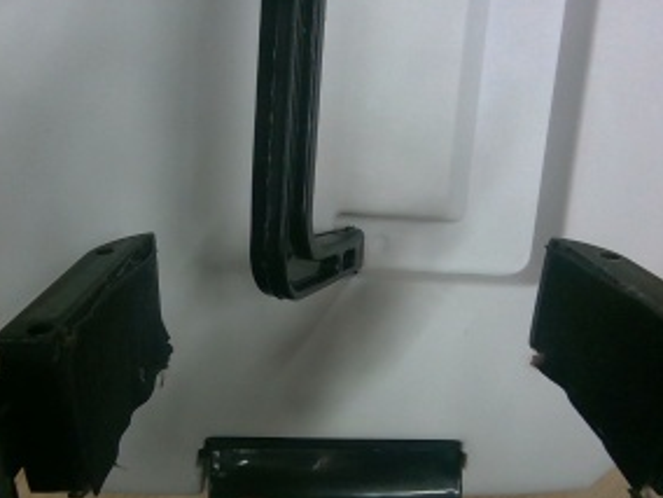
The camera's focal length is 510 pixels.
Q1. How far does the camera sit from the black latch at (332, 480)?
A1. Around 13 centimeters.

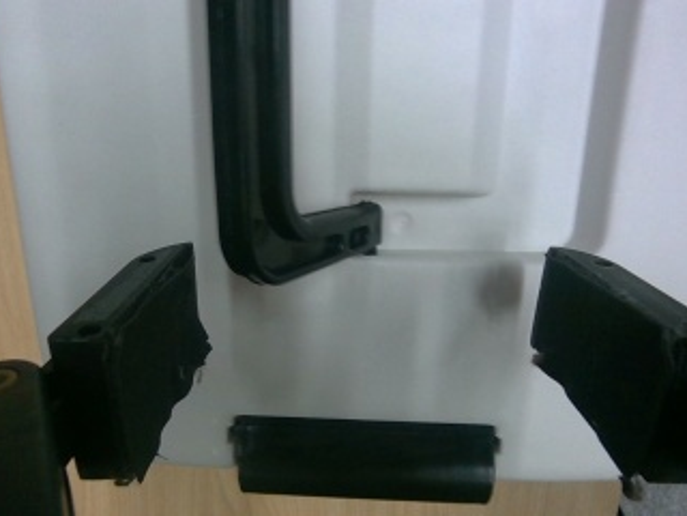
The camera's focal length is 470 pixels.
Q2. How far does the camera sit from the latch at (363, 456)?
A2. Around 12 centimeters.

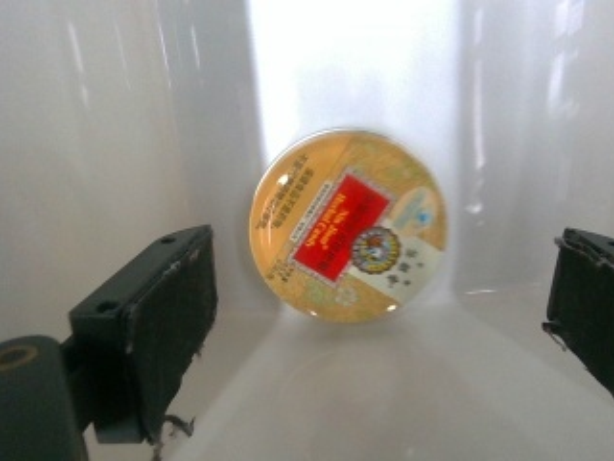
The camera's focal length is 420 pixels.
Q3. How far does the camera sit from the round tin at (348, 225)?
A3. Around 14 centimeters.

